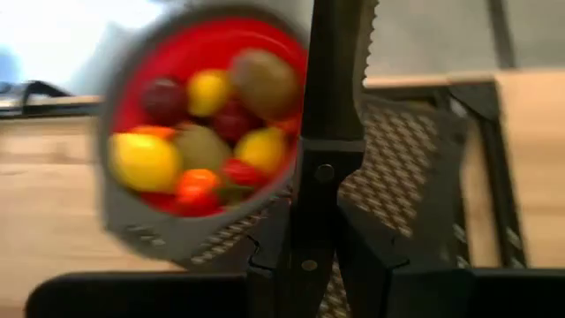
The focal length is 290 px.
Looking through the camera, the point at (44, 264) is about 0.468 meters away.
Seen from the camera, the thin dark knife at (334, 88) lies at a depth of 0.082 meters.
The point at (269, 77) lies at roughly 0.228 meters from the camera.
